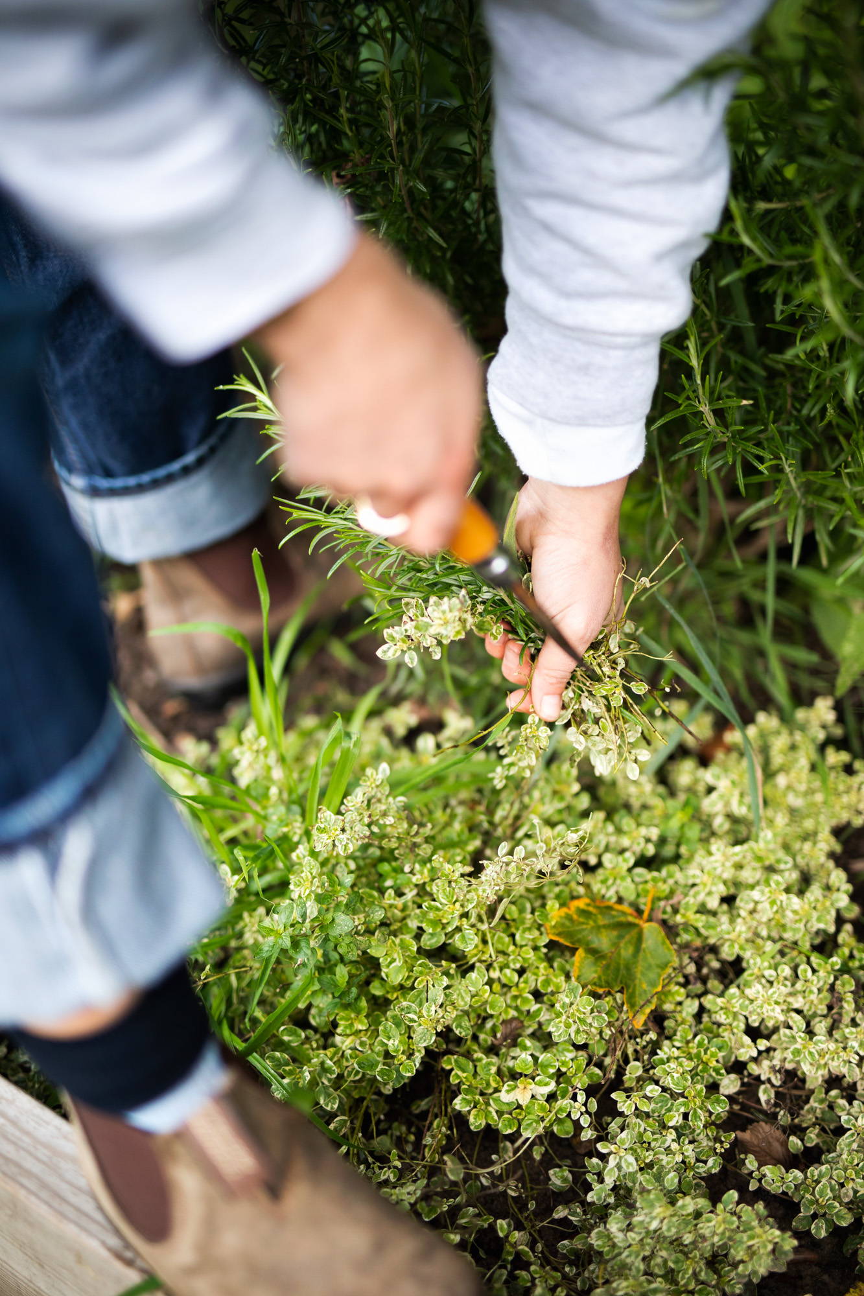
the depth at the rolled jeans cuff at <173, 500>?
88.4 cm or so.
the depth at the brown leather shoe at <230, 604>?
99.3 cm or so.
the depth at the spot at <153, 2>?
43.3 cm or so.
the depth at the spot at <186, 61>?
44.7 cm or so.
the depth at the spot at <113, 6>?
42.6 cm or so.
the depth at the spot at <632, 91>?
49.7 cm or so.
